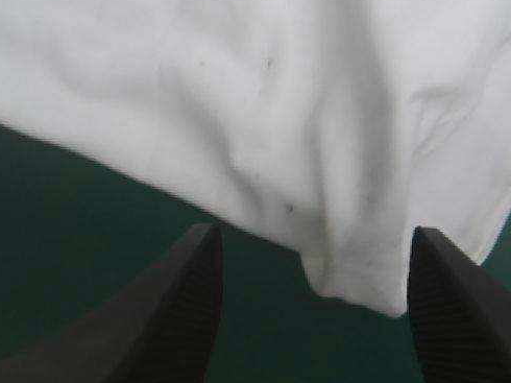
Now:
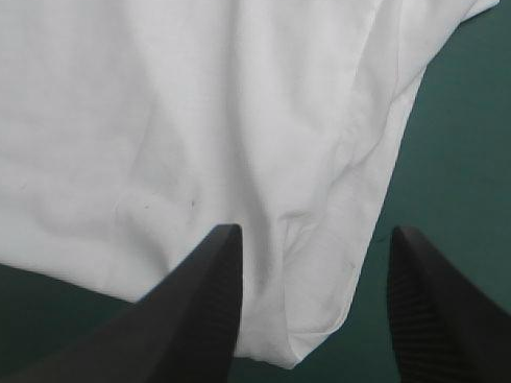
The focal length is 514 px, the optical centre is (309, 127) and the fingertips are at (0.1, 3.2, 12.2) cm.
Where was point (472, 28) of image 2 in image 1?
out of view
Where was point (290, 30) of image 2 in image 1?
out of view
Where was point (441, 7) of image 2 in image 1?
out of view
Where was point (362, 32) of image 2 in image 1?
out of view
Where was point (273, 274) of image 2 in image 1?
[393, 187]
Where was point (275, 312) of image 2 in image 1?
[387, 247]
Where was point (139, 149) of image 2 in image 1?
out of view
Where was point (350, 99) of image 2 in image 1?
out of view
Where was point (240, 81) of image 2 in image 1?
out of view
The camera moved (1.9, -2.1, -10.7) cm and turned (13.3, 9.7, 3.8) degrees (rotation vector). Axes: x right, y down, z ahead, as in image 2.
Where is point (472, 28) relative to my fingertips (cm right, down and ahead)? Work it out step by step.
In image 1: out of view, so can't triangulate
Depth ≈ 30.0 cm
Right of the camera = (x - centre x) * depth / focal length = (472 - 309) * 30.0 / 514 = 9.5 cm
Down from the camera = (y - centre y) * depth / focal length = (28 - 127) * 30.0 / 514 = -5.8 cm
Offset = (right, down, depth) - fingertips = (9.5, -5.8, 30.0) - (0.1, 3.2, 12.2) = (9.4, -9.0, 17.8) cm
Would closing now pinch that exact spot? no
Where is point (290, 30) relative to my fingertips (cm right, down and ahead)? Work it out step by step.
In image 1: out of view, so can't triangulate
Depth ≈ 28.3 cm
Right of the camera = (x - centre x) * depth / focal length = (290 - 309) * 28.3 / 514 = -1.0 cm
Down from the camera = (y - centre y) * depth / focal length = (30 - 127) * 28.3 / 514 = -5.3 cm
Offset = (right, down, depth) - fingertips = (-1.0, -5.3, 28.3) - (0.1, 3.2, 12.2) = (-1.1, -8.5, 16.1) cm
Would closing now pinch that exact spot? no
